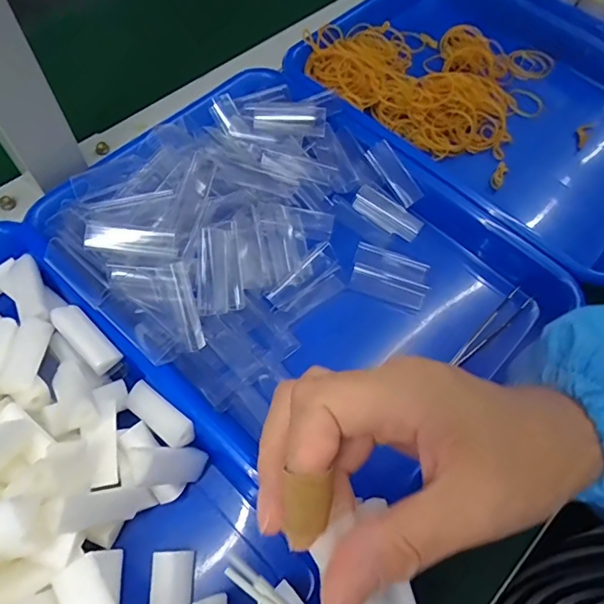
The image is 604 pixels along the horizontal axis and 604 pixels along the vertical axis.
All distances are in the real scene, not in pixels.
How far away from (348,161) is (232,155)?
0.090 meters

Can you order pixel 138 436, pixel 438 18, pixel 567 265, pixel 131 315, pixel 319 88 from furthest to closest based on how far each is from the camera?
1. pixel 438 18
2. pixel 319 88
3. pixel 567 265
4. pixel 131 315
5. pixel 138 436

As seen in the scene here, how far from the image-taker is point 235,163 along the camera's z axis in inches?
13.60

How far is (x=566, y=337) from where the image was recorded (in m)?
0.214

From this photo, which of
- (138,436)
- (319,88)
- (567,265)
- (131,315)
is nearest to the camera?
(138,436)

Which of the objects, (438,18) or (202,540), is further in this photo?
(438,18)

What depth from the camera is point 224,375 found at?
0.303 meters

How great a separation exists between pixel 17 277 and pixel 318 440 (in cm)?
25.5

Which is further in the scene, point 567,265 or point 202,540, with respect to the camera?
point 567,265

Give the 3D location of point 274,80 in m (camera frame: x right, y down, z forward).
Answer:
(-0.023, -0.187, 0.404)

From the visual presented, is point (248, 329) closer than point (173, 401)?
No

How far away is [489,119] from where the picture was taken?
414mm

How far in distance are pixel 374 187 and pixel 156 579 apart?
0.291m

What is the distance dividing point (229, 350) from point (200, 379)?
2.5 centimetres

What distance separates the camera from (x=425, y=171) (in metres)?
0.367

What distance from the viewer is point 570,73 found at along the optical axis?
18.16 inches

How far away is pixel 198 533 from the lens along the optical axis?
0.897 feet

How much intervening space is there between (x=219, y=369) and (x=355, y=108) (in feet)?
0.789

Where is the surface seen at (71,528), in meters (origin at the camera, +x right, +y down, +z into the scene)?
(-0.109, 0.108, 0.228)

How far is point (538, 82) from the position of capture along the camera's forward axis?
0.461 m

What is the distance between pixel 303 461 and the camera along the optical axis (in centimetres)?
15.5

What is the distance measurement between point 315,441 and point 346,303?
20.1 centimetres

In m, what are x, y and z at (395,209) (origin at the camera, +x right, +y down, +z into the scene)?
(0.070, -0.070, 0.360)
